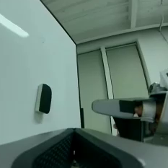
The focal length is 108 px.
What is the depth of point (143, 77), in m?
1.839
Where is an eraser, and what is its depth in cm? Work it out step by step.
Pixel: (44, 99)
Endpoints: (42, 112), (45, 84)
Span in pixels = √((45 - 42)² + (112 - 84)²) = 28 px
True span ≈ 10.4 cm
Depth = focal length × true span / span in pixels = 108 × 10.4 / 28 = 40.1 cm
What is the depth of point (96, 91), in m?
2.085
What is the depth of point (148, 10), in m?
1.609
